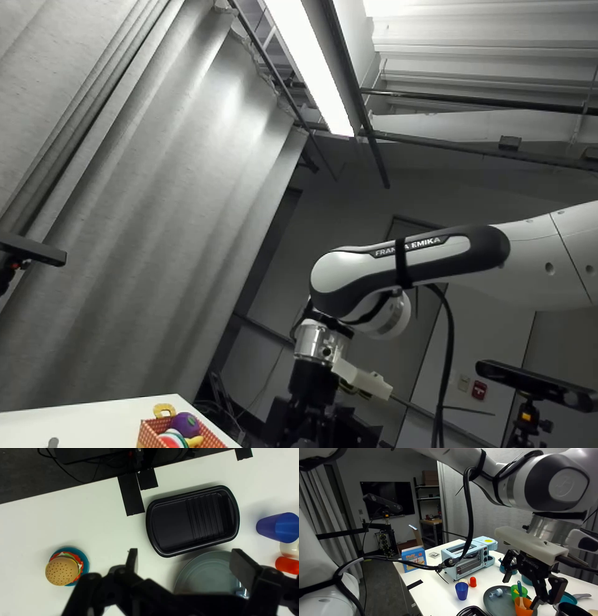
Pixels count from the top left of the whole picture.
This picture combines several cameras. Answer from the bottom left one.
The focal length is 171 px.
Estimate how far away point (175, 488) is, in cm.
47.9
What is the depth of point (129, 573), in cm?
11.3
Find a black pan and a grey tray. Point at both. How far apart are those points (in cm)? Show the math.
Black pan: pixel (172, 527), depth ≈ 48.3 cm
Grey tray: pixel (205, 573), depth ≈ 49.8 cm
Difference across the image ≈ 16.6 cm
Depth difference = 49.8 - 48.3 = 1.5 cm
Straight-line distance = √(difference across the image² + depth difference²) = √(16.6² + 1.5²) = 16.7 cm
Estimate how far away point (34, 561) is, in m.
0.444
